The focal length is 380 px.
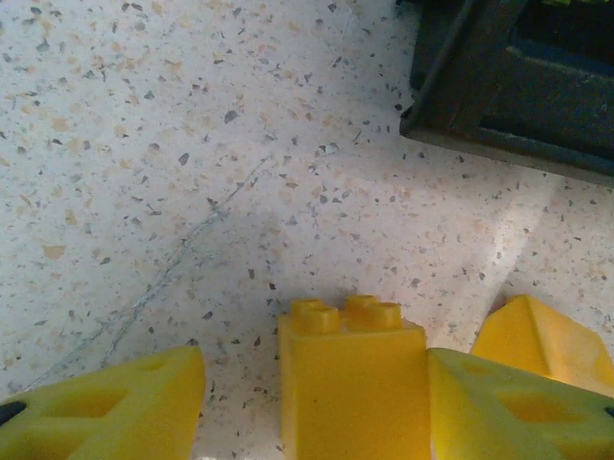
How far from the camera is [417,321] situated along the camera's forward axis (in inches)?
4.74

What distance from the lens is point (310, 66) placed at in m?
0.118

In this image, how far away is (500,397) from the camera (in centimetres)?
6.8

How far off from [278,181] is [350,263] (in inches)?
1.33

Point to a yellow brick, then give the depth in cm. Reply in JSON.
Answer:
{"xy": [352, 384], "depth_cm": 8.4}

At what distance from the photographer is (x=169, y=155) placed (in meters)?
0.108

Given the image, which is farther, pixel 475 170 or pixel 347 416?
pixel 475 170

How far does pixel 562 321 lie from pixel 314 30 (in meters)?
0.118

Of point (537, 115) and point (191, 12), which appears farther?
point (191, 12)

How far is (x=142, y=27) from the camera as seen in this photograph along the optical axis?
0.109 m

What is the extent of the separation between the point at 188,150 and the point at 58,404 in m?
0.071

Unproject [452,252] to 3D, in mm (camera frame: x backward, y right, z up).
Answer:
(-124, 48, -7)

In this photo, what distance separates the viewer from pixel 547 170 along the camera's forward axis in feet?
0.339

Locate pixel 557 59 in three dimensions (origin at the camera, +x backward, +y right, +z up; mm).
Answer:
(-82, 55, 38)

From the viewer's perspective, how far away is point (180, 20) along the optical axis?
111 mm

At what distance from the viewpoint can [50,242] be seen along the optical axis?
0.333 feet

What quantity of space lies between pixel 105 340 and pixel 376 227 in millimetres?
86
